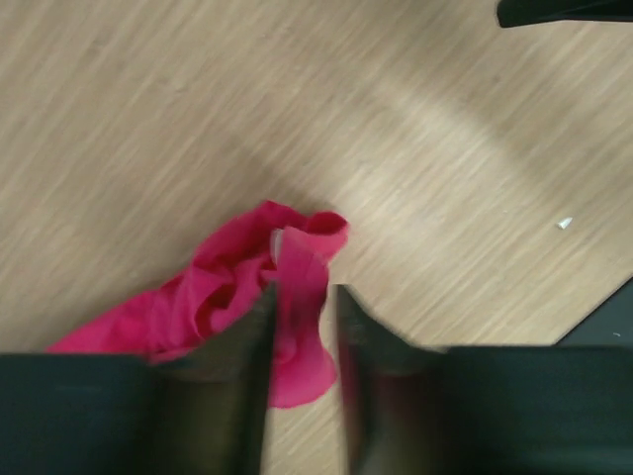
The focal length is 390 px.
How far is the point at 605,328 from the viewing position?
40.6 centimetres

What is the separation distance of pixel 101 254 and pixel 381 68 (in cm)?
33.0

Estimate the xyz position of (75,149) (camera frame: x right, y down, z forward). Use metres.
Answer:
(-0.232, -0.086, 0.370)

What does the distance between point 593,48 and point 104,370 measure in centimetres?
45.4

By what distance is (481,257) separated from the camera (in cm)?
39.3

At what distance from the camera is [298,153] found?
370 mm

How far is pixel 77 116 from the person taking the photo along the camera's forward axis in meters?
0.363

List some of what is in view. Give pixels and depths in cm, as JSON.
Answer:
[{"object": "cloth", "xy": [213, 297], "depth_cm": 35.8}]

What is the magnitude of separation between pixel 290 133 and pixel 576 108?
269 mm

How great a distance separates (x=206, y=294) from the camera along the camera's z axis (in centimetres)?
34.8

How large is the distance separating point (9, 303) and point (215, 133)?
0.286 meters

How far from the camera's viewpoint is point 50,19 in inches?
13.54

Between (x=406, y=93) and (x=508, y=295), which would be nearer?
(x=406, y=93)

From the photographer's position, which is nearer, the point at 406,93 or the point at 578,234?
the point at 406,93

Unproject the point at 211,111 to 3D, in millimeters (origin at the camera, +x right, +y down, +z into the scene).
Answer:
(-99, -120, 362)

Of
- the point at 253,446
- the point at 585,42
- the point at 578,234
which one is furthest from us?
the point at 578,234

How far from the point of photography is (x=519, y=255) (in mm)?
392

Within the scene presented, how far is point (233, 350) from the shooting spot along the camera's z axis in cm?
8.1
